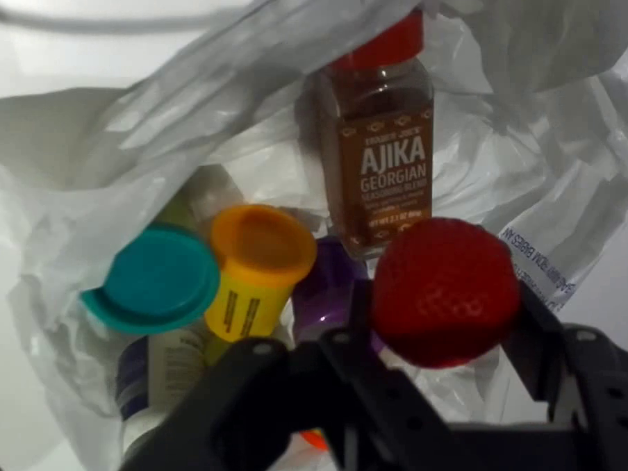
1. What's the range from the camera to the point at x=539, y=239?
0.253 m
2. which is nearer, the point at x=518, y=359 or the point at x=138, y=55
the point at x=518, y=359
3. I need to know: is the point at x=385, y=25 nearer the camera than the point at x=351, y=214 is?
yes
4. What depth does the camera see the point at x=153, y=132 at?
0.183 m
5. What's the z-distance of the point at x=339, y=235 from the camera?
0.246 m
